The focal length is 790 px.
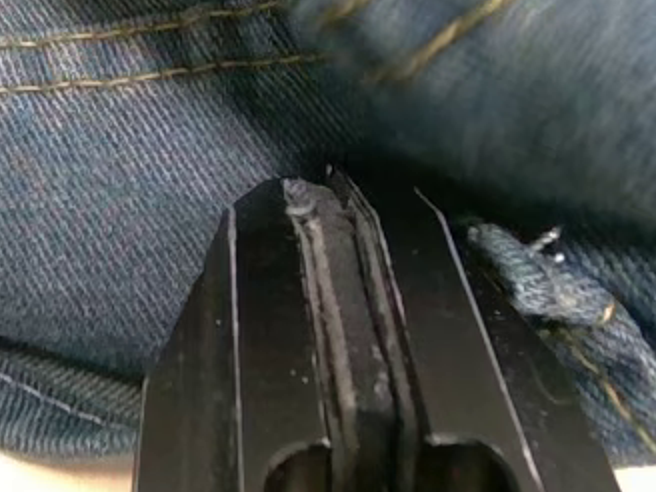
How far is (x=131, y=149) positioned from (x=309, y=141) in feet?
0.072

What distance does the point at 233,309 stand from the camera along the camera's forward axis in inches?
2.62

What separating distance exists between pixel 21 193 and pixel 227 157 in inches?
1.01

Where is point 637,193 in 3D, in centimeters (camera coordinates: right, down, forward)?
(2.6, -0.5, 7.0)

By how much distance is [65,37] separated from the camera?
94 millimetres

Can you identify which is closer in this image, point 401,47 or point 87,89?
point 401,47

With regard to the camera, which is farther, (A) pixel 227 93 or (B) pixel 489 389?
(A) pixel 227 93

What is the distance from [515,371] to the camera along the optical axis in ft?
0.211

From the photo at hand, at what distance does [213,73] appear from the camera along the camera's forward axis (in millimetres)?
95

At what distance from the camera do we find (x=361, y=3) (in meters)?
0.069

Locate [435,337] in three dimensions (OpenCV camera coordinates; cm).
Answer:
(0.8, 0.7, 6.5)

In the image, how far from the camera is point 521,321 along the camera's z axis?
68 millimetres

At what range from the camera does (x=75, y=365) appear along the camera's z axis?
10.1 centimetres

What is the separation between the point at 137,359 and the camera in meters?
0.099

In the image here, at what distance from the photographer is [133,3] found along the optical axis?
9.5 centimetres

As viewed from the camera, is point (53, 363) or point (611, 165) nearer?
point (611, 165)

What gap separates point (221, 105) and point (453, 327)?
0.045 meters

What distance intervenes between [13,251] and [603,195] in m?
0.066

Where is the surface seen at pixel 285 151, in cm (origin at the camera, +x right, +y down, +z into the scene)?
(-0.5, -1.2, 9.6)

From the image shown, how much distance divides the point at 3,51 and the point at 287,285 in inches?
2.09

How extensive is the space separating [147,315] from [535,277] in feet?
0.150
